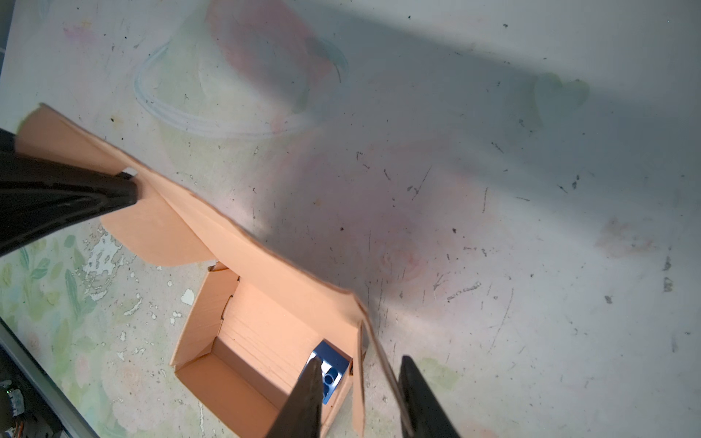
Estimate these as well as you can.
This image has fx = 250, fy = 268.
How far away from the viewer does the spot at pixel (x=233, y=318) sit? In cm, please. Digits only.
26.2

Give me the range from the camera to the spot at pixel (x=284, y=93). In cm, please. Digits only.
24.1

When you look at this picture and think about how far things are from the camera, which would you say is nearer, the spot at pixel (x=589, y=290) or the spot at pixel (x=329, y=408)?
spot at pixel (x=589, y=290)

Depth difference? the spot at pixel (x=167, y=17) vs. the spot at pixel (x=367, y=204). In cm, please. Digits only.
6.4

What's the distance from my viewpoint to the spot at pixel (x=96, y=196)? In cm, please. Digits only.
12.5

